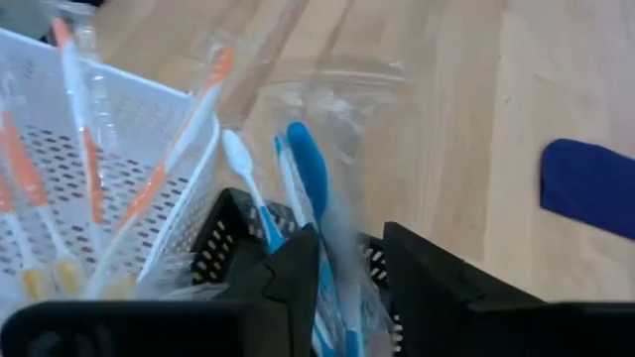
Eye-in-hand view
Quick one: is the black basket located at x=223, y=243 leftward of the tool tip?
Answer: yes
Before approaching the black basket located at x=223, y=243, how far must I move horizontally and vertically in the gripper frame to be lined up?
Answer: left: 0.076 m, down: 0.062 m
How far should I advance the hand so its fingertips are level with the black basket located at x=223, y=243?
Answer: 0.093 m
